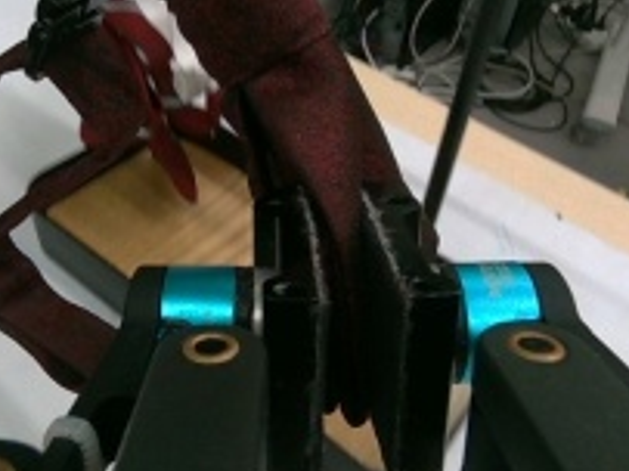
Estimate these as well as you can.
**Question:** Say how far the spot at pixel [264, 134] is from the spot at pixel [429, 401]. [cm] A rough figure will do. Say it as you would aloud.
**Answer:** four centimetres

**Question:** The spot at pixel [556, 60] is it farther from camera than the dark red necktie @ [261, 17]?
**Answer:** yes

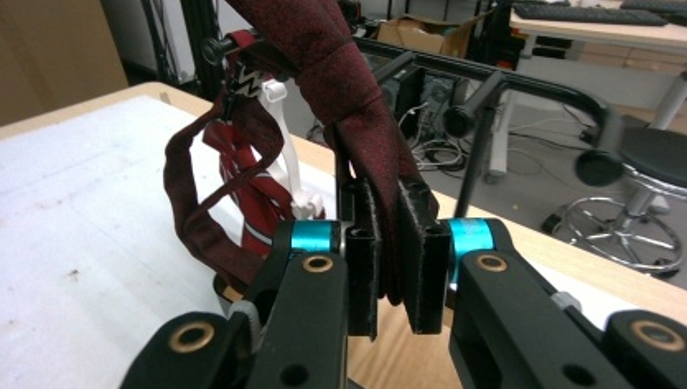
**Question:** Say how far the spot at pixel [55, 70] is from the black metal bar rack @ [523, 79]. [cm] A rough figure will do. Say it as you would aloud.
**Answer:** one hundred ninety-seven centimetres

**Question:** The black metal bar rack @ [523, 79] is it farther from camera than the spot at pixel [638, 348]?
**Answer:** yes

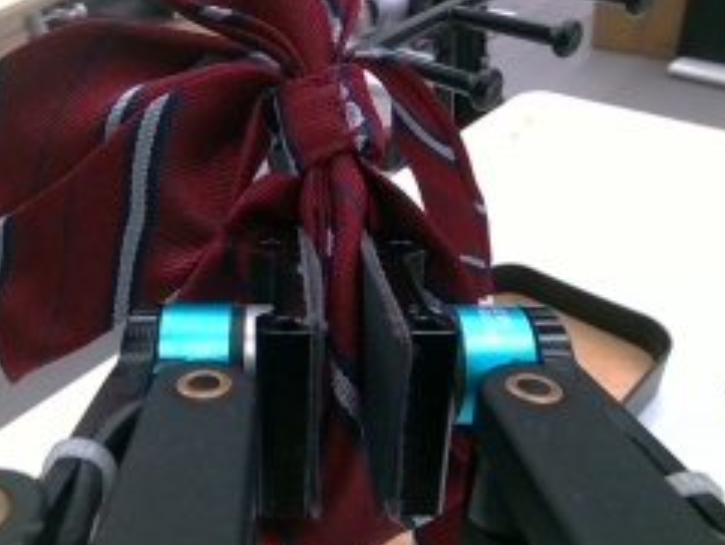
**Question:** Say how far the spot at pixel [612, 374] is from the spot at pixel [573, 191]. [cm] A rough figure will do. Say it as you would aloud.
**Answer:** eighteen centimetres

**Question:** The spot at pixel [687, 46] is it farther from camera than the spot at pixel [518, 287]?
**Answer:** yes

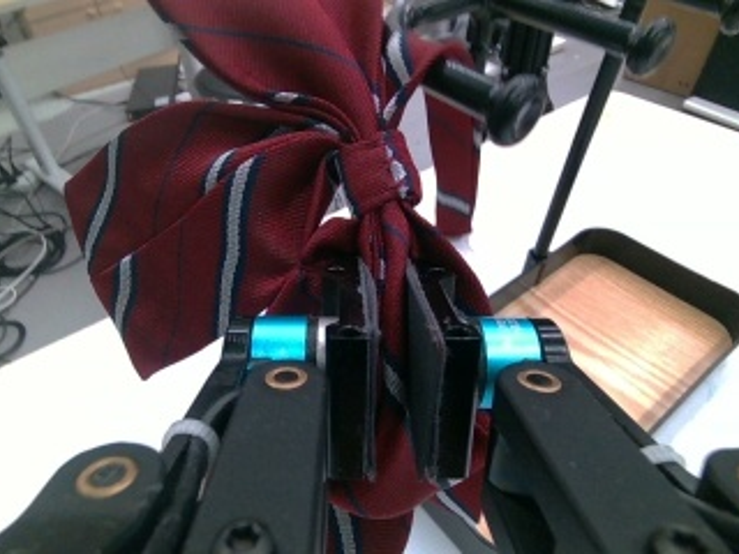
**Question:** Say how far the spot at pixel [248, 405] is from the spot at pixel [345, 400]. [cm] A rough figure will do. Say it as you would aloud.
**Answer:** two centimetres

**Question:** The spot at pixel [707, 238] is it farther from camera than the spot at pixel [345, 400]?
**Answer:** yes

